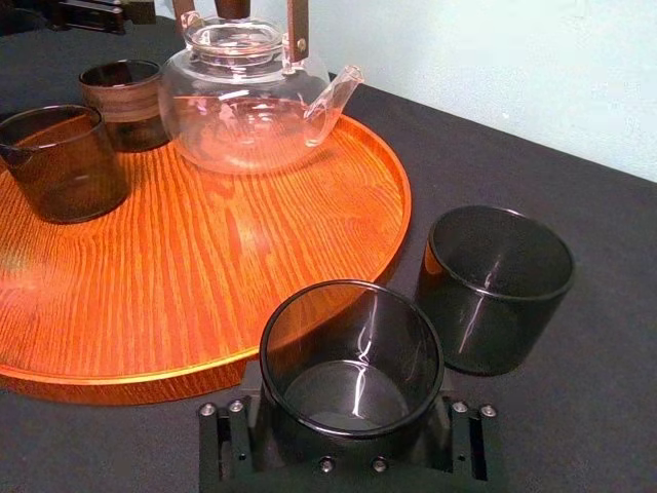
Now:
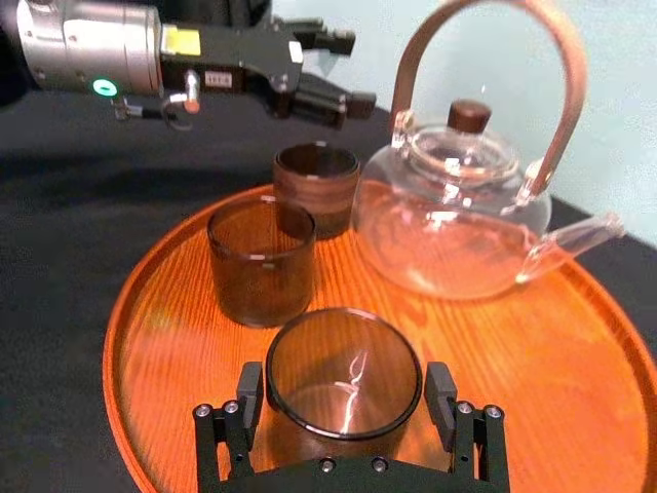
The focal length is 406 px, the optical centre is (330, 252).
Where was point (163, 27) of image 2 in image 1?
out of view
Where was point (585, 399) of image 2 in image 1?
[357, 223]
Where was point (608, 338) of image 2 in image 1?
[388, 181]
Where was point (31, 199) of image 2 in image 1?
out of view
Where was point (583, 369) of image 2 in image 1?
[361, 204]
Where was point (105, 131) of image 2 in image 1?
out of view
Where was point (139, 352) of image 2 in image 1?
out of view
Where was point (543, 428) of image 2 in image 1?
[317, 248]
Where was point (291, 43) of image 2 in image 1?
out of view
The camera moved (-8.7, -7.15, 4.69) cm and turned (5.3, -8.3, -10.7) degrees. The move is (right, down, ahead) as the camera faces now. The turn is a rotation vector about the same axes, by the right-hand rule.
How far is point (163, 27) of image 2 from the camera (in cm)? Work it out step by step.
In image 1: out of view, so can't triangulate
Estimated depth ≈ 28.3 cm
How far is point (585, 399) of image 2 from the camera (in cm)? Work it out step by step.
In image 1: (357, 223)
Lens distortion: small
With the camera's turn undone = (357, 223) rotated by (-5.3, 8.3, 10.7) degrees = (418, 271)
Disparity in x = 418 - 585 = -167 px
Pixels from centre = 418 - 330 = 88 px
Depth = (focal length × move right - pixels from centre × move ahead) / disparity = (406 × (-8.7) - 88 × 4.69) / (-167) = (-3532.2 - 412.72) / (-167) = -3944.92 / (-167) = 23.6 cm
